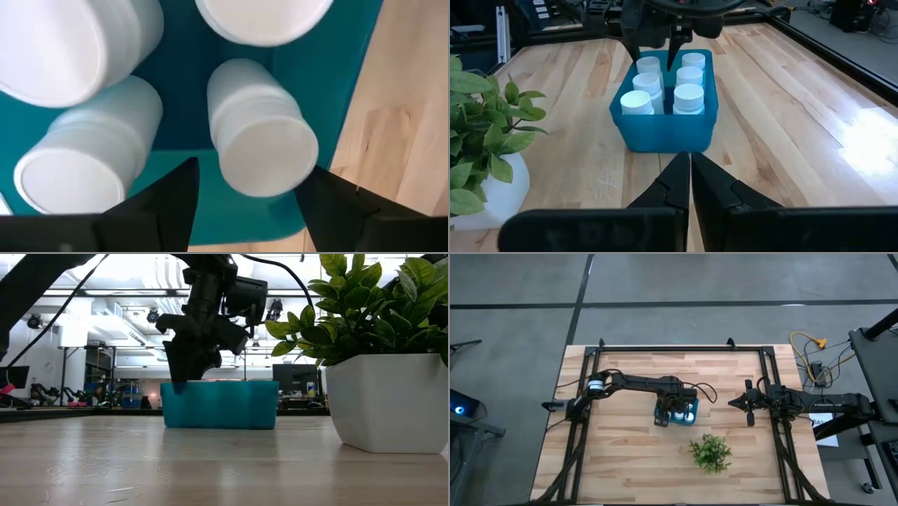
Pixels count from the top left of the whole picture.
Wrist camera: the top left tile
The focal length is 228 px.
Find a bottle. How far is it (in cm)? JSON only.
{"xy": [261, 136], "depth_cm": 7.5}
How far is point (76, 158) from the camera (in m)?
0.074
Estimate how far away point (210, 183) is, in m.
0.135
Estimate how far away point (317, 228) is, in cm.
8.3
